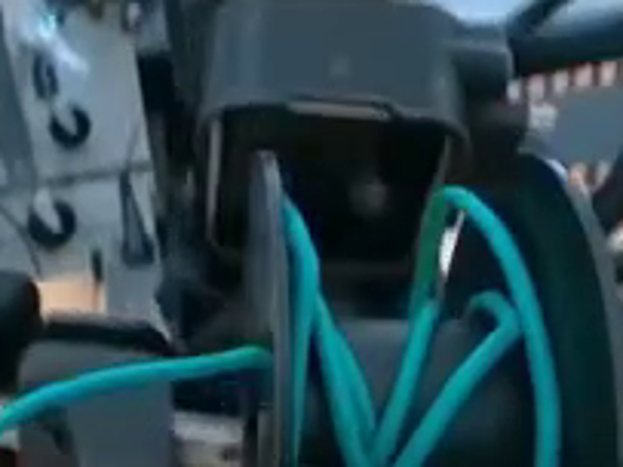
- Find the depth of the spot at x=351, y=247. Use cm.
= 20.8
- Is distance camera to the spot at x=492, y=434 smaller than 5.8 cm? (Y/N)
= N
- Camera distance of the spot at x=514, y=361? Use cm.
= 12.8
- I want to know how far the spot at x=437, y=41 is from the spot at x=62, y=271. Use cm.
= 205.2
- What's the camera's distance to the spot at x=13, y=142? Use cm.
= 215.2
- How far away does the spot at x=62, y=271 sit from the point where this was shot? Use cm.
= 216.1
